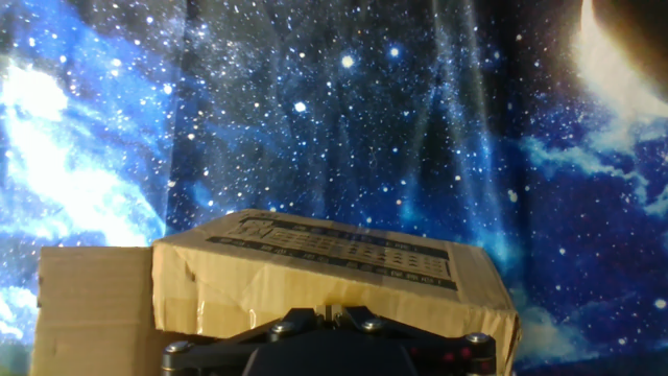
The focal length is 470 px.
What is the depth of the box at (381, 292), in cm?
25.8
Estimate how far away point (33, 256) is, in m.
0.441
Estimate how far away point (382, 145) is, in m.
0.378
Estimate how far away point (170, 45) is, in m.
0.396
